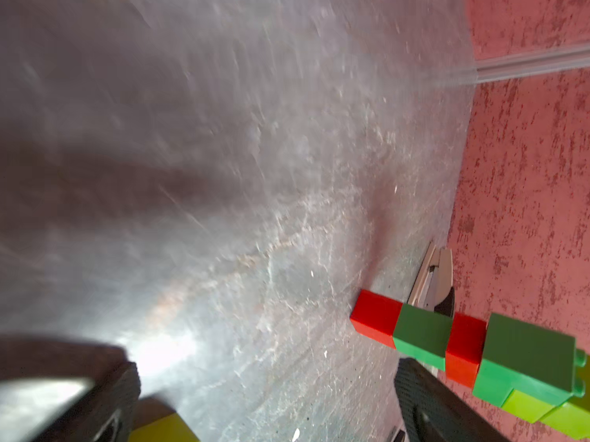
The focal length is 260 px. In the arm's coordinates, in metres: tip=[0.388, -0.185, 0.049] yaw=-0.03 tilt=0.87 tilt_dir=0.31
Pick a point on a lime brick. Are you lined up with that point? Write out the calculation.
Lime brick: at (164, 439)
Where the gripper would land if it went straight down: (205, 330)
Offset right in the picture ≈ -0.027 m
Offset up in the picture ≈ -0.028 m
Picture right, in the arm's axes = (cos(yaw), sin(yaw)) = (cos(-0.03), sin(-0.03)) = (1.000, -0.030)
Picture up, in the arm's axes = (-sin(yaw), cos(yaw)) = (0.030, 1.000)
Move = offset right · picture right + offset up · picture up = -0.027 · (1.000, -0.030) + (-0.028) · (0.030, 1.000) = (-0.028, -0.027) m
New position = tip + move = (0.388, -0.185) + (-0.028, -0.027) = (0.360, -0.212) m
Length of the move = √((-0.028)² + (-0.027)²) = 0.039 m
Lined up (within 0.02 m)? 0.039 ≥ 0.02, so no
